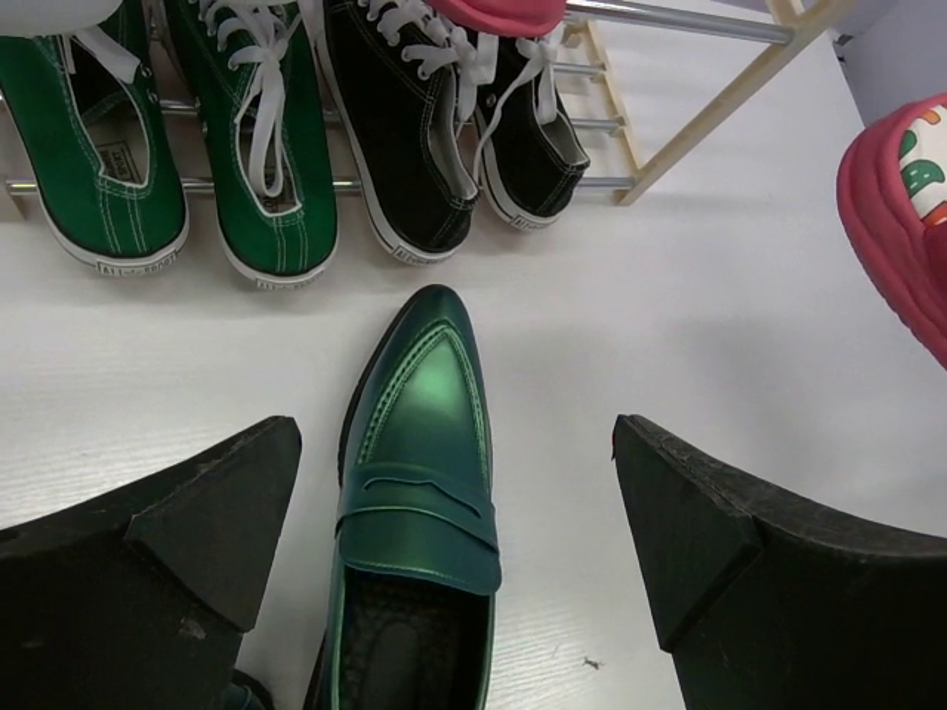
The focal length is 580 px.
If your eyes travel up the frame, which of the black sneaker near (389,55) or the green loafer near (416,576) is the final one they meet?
the black sneaker

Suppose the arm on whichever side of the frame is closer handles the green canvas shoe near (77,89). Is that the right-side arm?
no

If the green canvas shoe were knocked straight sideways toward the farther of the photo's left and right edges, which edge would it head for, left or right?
right

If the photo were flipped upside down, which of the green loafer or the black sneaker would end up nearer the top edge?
the green loafer

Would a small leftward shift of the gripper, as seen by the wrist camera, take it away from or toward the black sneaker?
toward

